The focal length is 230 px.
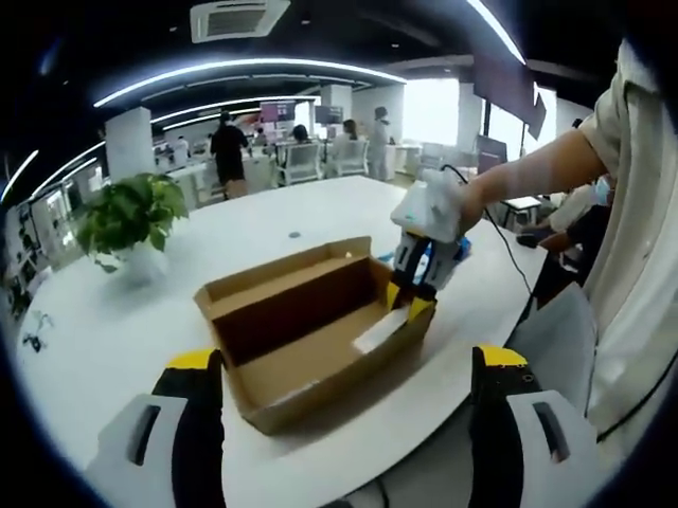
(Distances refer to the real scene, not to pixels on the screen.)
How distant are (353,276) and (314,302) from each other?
83 mm

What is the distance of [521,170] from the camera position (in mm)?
221

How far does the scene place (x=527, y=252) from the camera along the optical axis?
1.925ft

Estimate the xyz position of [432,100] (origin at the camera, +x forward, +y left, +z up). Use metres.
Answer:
(4.194, -2.057, 3.672)

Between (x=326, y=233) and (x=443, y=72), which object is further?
(x=443, y=72)

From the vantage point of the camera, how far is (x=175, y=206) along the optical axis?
0.482 m

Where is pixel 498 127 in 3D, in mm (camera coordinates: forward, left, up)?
(3271, -3092, 2555)

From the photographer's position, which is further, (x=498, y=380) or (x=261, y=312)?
(x=261, y=312)

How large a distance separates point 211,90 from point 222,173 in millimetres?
3760

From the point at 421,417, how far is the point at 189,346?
0.395 metres

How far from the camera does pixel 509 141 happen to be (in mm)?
3200

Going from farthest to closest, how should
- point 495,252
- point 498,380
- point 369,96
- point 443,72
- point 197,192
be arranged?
1. point 369,96
2. point 443,72
3. point 197,192
4. point 495,252
5. point 498,380

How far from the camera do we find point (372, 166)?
373.0cm

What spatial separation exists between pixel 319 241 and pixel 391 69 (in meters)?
5.650

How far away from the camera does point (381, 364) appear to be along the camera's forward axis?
0.926 ft

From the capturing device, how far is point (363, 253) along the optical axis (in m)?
0.426

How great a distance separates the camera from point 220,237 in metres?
0.663

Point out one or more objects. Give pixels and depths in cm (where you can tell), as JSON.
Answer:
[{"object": "potted green plant", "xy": [132, 217]}, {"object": "white tube", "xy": [379, 331], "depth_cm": 28.8}, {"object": "open brown cardboard shoe box", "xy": [318, 389], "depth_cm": 20.6}, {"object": "white round table", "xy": [117, 328]}]
